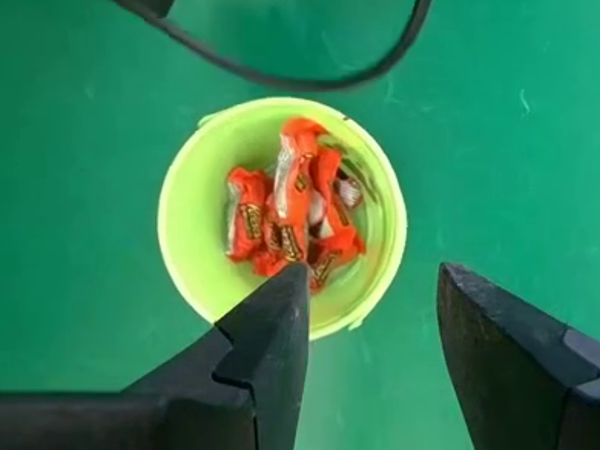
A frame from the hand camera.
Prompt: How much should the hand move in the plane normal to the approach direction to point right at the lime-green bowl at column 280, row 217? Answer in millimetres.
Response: 50 to the left / 72 down

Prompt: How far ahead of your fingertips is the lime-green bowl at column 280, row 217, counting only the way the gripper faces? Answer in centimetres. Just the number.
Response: 22.4

